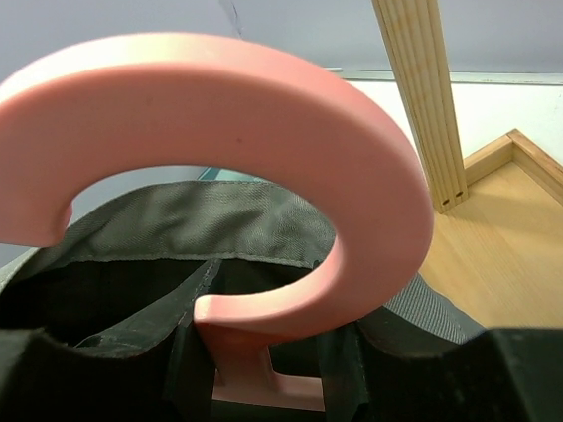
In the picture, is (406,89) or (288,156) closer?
(288,156)

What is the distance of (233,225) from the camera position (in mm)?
179

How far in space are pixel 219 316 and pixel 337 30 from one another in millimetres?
774

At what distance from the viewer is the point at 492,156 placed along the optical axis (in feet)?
1.811

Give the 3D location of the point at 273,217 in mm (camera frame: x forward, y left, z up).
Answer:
(176, 4, -3)

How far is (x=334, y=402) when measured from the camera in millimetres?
99

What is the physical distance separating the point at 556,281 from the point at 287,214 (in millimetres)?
455

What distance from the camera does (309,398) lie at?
0.126 m

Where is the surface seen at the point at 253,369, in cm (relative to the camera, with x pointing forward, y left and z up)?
(11.3, 0.8, -4.6)

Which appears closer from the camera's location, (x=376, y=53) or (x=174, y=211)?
(x=174, y=211)

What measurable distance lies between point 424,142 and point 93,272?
387 millimetres

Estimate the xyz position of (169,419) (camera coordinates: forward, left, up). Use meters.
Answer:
(0.067, 0.020, -0.037)

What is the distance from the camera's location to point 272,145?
5.3 cm

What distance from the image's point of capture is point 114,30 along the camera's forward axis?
2.191ft

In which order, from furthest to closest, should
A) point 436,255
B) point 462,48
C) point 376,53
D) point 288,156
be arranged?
point 376,53
point 462,48
point 436,255
point 288,156

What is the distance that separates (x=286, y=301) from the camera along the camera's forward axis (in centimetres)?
8.8

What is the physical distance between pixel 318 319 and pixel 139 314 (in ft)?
0.137

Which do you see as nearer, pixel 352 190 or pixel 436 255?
pixel 352 190

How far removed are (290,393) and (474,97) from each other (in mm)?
670

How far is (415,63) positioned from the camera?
362 millimetres

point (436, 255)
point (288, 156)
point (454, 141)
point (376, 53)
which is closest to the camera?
point (288, 156)

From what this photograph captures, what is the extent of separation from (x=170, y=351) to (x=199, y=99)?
42 mm

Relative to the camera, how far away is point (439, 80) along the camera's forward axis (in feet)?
1.278
